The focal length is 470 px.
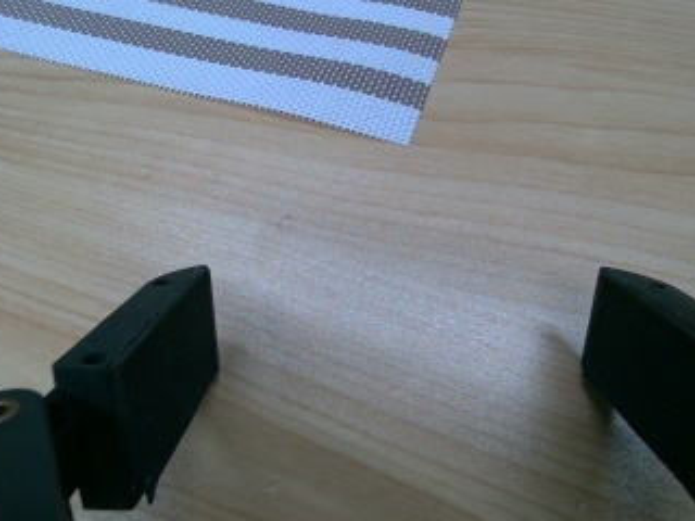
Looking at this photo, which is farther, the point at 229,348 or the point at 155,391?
the point at 229,348

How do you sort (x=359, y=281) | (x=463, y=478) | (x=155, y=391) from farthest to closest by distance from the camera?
(x=359, y=281) > (x=463, y=478) > (x=155, y=391)

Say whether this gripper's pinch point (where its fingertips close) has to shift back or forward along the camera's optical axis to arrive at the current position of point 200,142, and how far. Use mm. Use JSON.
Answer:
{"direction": "forward", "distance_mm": 23}

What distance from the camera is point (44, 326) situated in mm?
111

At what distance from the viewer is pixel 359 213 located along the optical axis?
123 millimetres

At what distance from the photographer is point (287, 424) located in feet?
0.326

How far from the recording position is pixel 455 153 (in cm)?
13.2

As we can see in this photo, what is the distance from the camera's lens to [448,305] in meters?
0.111

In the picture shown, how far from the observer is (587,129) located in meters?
0.136

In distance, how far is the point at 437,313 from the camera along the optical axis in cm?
11.0

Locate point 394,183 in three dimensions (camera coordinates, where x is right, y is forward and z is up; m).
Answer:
(0.013, 0.128, 0.021)

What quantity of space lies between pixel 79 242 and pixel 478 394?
105mm

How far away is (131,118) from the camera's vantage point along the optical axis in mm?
140

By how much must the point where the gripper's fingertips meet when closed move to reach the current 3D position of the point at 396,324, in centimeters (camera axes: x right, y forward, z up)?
(0.0, -0.3, -0.6)

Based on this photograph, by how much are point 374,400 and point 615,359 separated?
0.048 metres

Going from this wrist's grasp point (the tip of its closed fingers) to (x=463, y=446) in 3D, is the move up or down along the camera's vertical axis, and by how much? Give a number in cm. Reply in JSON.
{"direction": "down", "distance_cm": 3.0}

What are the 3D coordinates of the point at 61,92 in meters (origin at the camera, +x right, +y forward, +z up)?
(-0.088, 0.146, 0.052)

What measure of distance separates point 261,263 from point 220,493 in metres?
0.052

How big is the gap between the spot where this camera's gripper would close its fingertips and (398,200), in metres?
0.028

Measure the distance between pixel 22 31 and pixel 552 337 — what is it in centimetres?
19.1

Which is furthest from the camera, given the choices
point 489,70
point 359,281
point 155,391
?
point 489,70

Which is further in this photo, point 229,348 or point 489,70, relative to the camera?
point 489,70

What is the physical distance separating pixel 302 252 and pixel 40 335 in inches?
2.51

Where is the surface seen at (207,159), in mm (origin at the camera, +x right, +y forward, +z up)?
(-39, 133, 28)

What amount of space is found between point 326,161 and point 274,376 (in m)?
0.061

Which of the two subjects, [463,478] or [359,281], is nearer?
[463,478]

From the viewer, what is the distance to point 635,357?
0.077 m
